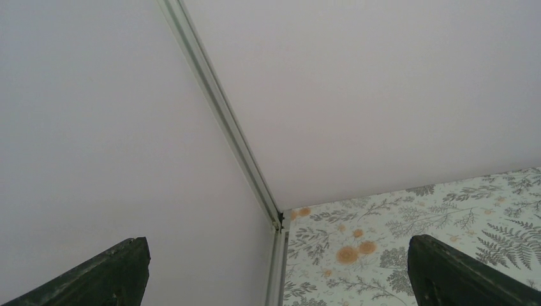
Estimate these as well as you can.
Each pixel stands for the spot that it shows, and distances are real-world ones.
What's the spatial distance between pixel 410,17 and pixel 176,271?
0.52m
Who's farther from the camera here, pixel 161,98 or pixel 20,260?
pixel 161,98
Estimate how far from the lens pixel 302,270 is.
0.53m
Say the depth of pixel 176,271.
0.35m
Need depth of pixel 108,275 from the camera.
0.07m
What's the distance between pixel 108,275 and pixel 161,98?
0.37m
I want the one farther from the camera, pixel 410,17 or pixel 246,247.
pixel 246,247
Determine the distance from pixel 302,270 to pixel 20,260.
0.43m
